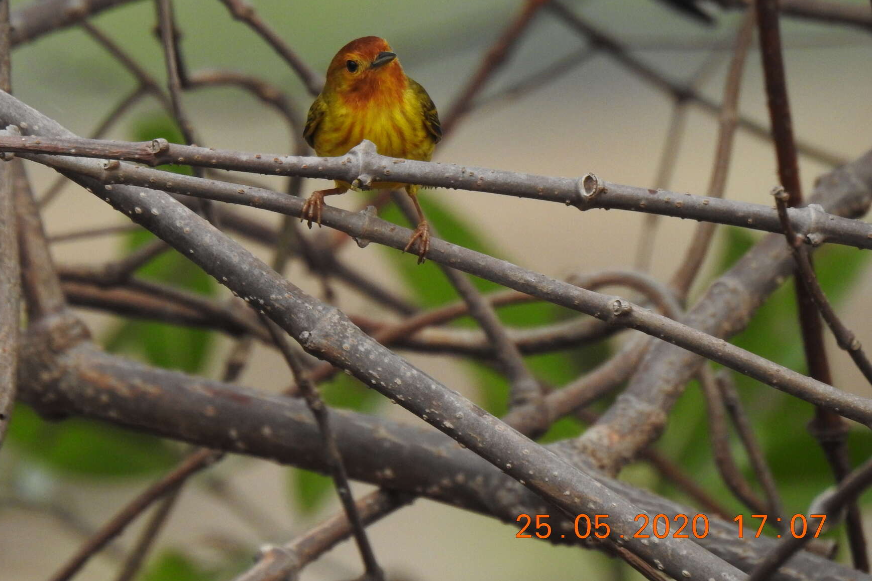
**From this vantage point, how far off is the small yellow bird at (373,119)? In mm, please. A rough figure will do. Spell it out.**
four hundred seventy-one millimetres

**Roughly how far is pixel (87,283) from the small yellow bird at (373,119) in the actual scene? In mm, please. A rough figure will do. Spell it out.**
one hundred forty-five millimetres

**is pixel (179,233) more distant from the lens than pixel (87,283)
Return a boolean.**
false

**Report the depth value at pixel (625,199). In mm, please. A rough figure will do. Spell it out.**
three hundred eleven millimetres

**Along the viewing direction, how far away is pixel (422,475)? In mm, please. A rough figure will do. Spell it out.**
four hundred twenty-nine millimetres

